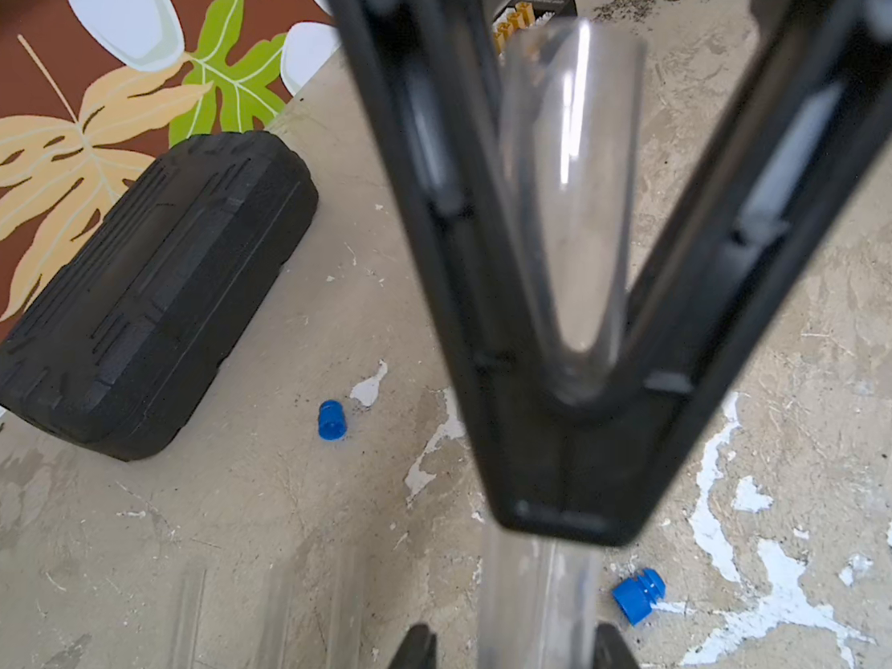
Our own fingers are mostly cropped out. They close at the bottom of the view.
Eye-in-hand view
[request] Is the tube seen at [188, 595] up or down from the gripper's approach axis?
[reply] down
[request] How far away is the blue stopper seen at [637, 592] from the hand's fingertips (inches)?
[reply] 5.9
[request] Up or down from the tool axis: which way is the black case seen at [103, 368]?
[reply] down
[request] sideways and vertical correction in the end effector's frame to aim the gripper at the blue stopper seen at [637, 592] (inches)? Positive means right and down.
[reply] (2.1, 3.9)
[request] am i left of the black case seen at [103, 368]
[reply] No
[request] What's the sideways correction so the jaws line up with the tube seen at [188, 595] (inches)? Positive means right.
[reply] -7.2
